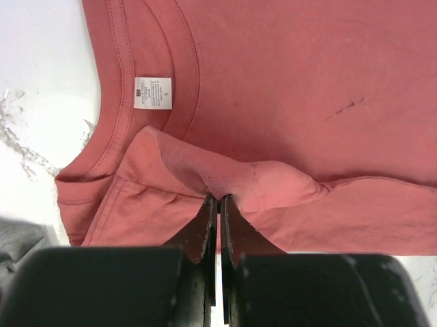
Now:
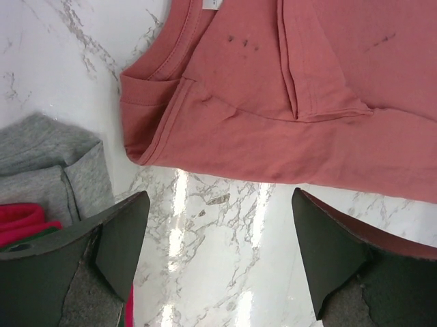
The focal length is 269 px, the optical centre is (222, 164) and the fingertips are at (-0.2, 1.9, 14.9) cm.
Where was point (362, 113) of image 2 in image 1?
[318, 193]
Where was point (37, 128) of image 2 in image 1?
out of view
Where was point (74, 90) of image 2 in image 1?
[17, 193]
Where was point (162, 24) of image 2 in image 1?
[94, 127]
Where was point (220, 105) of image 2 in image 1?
[158, 193]
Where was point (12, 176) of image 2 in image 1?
out of view
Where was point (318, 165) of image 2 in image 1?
[267, 235]
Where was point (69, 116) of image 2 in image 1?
[16, 214]
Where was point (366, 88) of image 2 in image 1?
[327, 157]
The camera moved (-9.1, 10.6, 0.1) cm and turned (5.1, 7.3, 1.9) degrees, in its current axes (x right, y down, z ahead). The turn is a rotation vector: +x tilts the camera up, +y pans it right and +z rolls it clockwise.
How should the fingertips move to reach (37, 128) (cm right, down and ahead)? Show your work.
Match in image 1: out of view, so can't triangulate
Estimated depth ≈ 18.9 cm
Right of the camera ≈ -13.2 cm
Down from the camera ≈ -2.6 cm
Offset = (right, down, depth) - fingertips = (-13.2, -2.6, 18.9) - (-0.2, 1.9, 14.9) = (-13.0, -4.5, 4.0) cm
Between the fingers? no
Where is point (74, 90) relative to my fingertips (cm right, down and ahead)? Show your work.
Match in image 1: (17, 193)
Lens distortion: small
With the camera's turn undone = (17, 193) rotated by (-5.1, -7.3, -1.9) degrees = (-46, 231)
Parallax in y = 231 - 90 = 141 px
Pixels from centre = 231 - 164 = 67 px
Depth = (focal length × move down - pixels from centre × move ahead) / parallax = (269 × 10.6 - 67 × 0.1) / 141 = (2851.4 - 6.7) / 141 = 2844.7 / 141 = 20.2 cm
Right of the camera ≈ -11.3 cm
Down from the camera ≈ -5.6 cm
Offset = (right, down, depth) - fingertips = (-11.3, -5.6, 20.2) - (-0.2, 1.9, 14.9) = (-11.1, -7.5, 5.3) cm
Between the fingers? no
